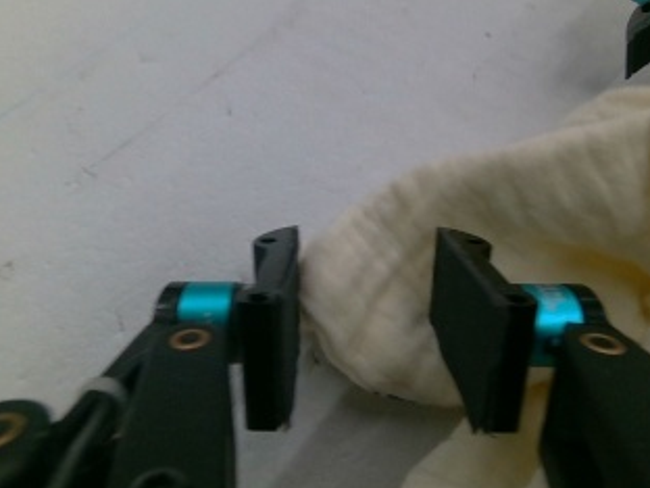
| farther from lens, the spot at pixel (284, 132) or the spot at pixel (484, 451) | the spot at pixel (284, 132) |
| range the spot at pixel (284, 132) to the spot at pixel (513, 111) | 8.6 cm |
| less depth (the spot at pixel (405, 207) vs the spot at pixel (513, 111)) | the spot at pixel (405, 207) |
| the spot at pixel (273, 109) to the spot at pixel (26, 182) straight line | 7.8 cm |
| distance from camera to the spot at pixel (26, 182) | 12.8 cm |
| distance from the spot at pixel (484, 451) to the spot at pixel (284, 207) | 8.2 cm |
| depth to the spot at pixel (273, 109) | 15.2 cm |
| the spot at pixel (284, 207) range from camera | 13.5 cm |
